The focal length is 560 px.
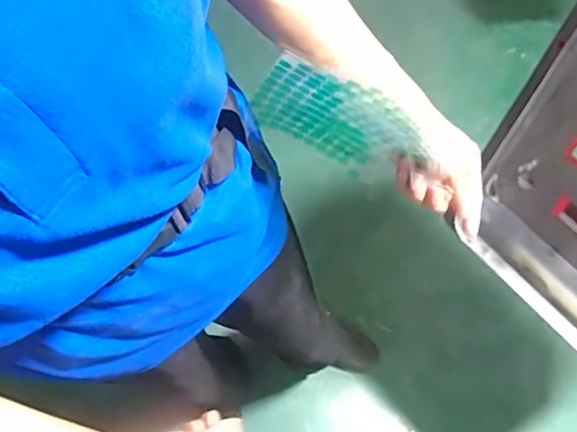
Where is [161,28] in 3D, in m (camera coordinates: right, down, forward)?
(-0.057, -0.085, 0.254)

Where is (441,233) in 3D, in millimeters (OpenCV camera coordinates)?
(360, 42, 1325)

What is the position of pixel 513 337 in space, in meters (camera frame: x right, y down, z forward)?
(0.518, 0.280, 1.293)

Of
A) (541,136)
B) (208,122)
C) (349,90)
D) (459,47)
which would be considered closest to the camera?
(208,122)

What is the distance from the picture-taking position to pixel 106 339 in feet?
1.500

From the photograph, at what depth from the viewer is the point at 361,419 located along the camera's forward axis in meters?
1.221

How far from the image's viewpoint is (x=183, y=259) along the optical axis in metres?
0.436

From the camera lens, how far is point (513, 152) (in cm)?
84.0

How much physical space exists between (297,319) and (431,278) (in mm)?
710

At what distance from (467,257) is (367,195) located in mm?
281

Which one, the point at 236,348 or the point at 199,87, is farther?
the point at 236,348

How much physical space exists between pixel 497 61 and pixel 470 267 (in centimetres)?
69.1

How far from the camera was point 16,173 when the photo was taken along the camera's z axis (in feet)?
0.766

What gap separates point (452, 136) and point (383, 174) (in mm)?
860

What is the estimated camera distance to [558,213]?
2.745ft

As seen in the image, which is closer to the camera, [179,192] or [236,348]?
[179,192]

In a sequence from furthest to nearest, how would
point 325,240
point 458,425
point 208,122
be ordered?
point 325,240 → point 458,425 → point 208,122

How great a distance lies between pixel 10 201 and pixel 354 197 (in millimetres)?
1187

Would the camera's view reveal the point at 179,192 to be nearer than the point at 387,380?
Yes

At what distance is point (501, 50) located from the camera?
1.656 m

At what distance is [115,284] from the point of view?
0.402 meters

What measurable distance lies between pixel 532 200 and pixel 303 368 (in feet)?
1.849

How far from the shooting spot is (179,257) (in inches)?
16.99
